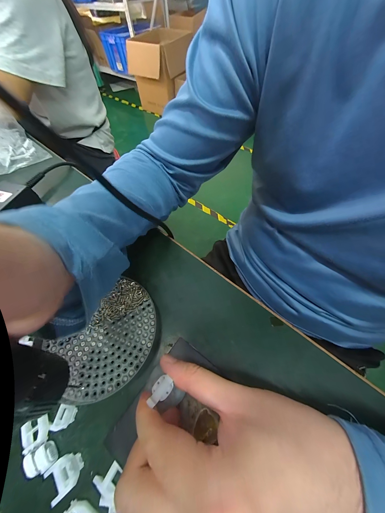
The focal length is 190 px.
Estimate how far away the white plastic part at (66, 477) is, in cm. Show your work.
Edges: (80, 453), (51, 508)
Real span ≈ 4.6 cm
Span in the image = √((80 − 51)² + (508 − 453)²) = 62 px
Depth = focal length × real span ÷ span in the image = 190 × 4.6 ÷ 62 = 14.1 cm
